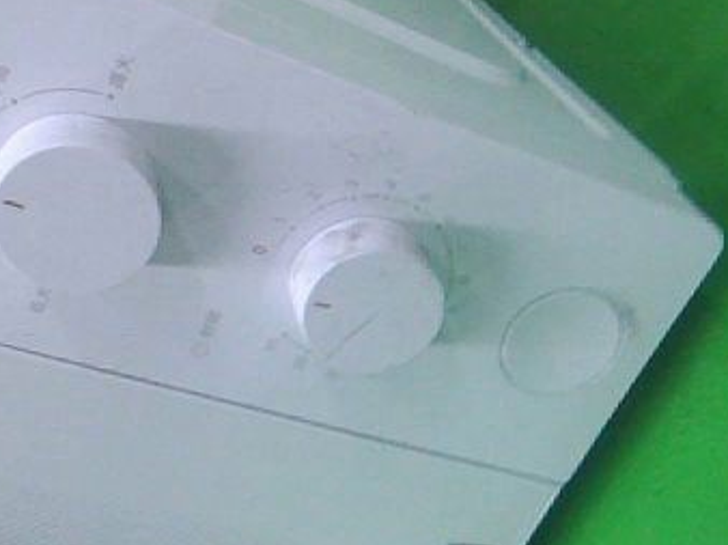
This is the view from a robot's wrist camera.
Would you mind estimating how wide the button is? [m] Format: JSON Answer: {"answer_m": 0.035}
